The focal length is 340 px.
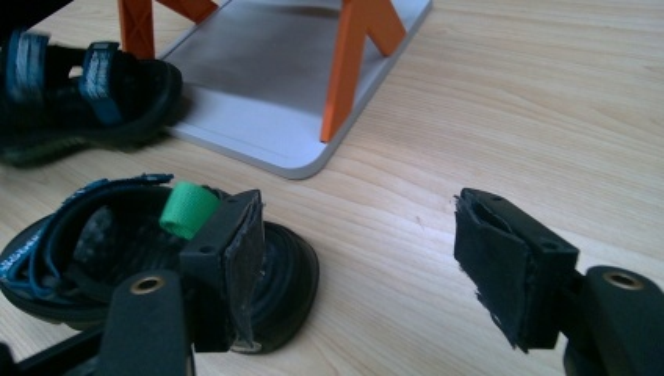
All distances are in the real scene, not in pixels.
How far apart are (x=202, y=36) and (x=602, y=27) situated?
381 mm

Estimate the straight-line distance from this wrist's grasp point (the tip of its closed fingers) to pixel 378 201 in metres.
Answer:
0.12

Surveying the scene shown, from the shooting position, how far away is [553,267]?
0.219 feet

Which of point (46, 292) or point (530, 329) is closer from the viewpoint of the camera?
point (530, 329)

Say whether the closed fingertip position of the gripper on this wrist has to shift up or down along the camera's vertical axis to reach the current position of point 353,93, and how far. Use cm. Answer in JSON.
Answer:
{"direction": "up", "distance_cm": 7.6}

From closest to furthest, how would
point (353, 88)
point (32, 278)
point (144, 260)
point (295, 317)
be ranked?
point (32, 278)
point (295, 317)
point (144, 260)
point (353, 88)

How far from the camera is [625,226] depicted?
190 millimetres

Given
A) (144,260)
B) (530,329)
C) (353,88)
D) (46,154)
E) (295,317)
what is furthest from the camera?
(46,154)

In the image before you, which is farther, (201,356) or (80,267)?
(201,356)

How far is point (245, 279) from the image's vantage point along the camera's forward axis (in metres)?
0.08

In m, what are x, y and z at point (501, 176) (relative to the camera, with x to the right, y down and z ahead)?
(0.111, -0.007, 0.221)

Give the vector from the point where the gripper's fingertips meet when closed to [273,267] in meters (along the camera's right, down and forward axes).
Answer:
(-0.039, 0.035, 0.065)

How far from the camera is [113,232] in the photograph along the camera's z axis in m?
0.22

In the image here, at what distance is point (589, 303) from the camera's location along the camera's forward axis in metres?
0.06

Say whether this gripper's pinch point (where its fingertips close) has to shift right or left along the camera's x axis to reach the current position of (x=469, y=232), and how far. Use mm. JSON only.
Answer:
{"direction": "right", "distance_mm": 29}

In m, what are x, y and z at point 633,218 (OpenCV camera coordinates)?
(0.171, 0.017, 0.191)

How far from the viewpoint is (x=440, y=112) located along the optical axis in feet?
0.86

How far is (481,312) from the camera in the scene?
0.582 feet

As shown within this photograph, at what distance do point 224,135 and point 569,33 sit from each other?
30.1cm

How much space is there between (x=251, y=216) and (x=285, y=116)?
196 millimetres

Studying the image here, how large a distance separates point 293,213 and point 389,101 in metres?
0.12

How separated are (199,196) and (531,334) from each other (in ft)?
0.38

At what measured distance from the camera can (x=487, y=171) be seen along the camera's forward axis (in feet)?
0.74

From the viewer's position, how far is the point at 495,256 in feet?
0.27

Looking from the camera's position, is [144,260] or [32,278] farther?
[144,260]

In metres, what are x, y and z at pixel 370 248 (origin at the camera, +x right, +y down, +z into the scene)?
(0.024, 0.037, 0.209)

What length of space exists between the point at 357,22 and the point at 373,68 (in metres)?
0.07
